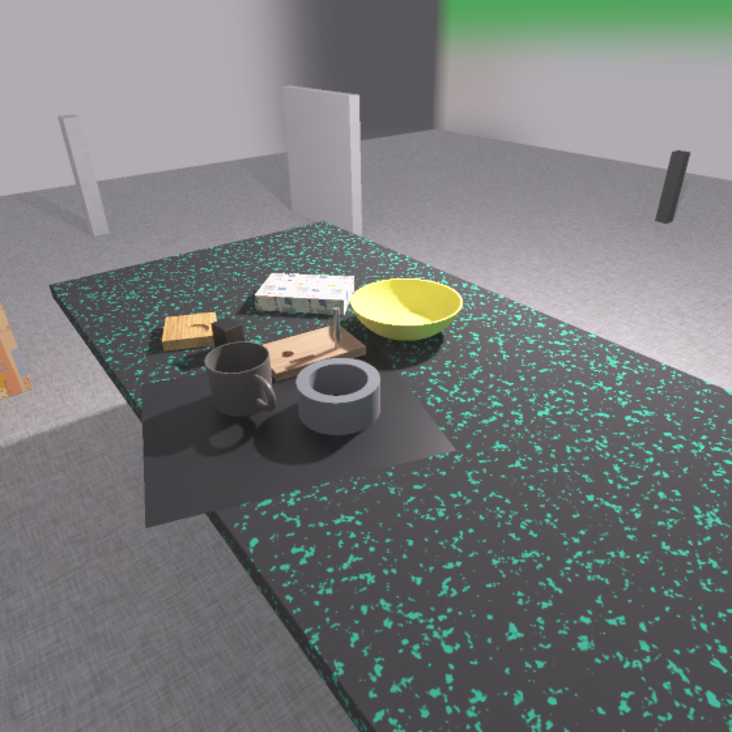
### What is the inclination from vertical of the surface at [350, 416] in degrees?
about 0 deg

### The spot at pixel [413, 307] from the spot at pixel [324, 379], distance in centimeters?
about 28.6 cm

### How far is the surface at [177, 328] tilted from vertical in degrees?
about 89 deg

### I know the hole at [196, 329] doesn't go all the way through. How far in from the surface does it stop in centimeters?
about 0.4 cm

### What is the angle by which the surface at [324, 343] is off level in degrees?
about 0 deg

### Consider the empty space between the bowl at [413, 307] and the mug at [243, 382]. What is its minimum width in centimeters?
about 17.6 cm

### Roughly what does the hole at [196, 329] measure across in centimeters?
about 4.0 cm

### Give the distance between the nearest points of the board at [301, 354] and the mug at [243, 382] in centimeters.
about 2.0 cm

